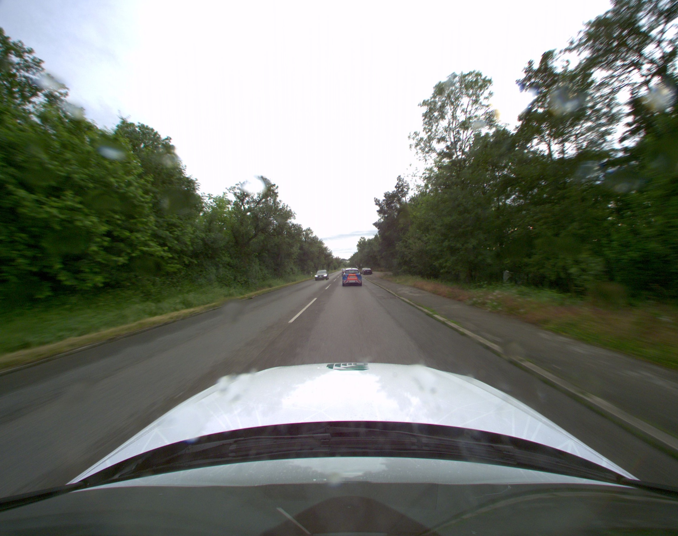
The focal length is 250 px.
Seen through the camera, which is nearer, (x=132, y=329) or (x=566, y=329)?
(x=566, y=329)

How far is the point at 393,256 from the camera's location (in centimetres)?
2938

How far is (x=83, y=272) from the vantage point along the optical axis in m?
10.6

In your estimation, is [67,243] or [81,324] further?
[67,243]

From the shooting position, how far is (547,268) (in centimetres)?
1046

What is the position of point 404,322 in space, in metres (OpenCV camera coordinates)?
(1.67, 1.54, 7.03)

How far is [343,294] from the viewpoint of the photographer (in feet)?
49.1

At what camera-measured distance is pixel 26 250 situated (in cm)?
816

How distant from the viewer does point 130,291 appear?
11.7m

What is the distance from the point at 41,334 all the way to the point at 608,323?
42.4 feet

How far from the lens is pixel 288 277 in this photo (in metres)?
36.2

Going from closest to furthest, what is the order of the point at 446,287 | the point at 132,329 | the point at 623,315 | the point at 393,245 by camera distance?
the point at 623,315 < the point at 132,329 < the point at 446,287 < the point at 393,245

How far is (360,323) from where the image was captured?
6.94 m

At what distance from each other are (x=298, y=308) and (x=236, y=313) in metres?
2.42

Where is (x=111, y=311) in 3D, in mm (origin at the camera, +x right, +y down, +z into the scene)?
(-8727, 1667, 9515)

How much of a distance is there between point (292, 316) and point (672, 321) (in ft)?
26.9

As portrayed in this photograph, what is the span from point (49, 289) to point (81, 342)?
5.09m

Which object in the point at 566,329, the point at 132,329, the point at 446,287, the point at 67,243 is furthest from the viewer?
the point at 446,287

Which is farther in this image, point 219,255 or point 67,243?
point 219,255

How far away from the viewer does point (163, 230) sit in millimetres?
13801

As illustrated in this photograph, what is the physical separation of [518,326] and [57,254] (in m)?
14.6

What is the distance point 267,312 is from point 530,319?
814 cm

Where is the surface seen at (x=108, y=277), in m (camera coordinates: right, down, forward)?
(-10.19, 0.46, 11.00)
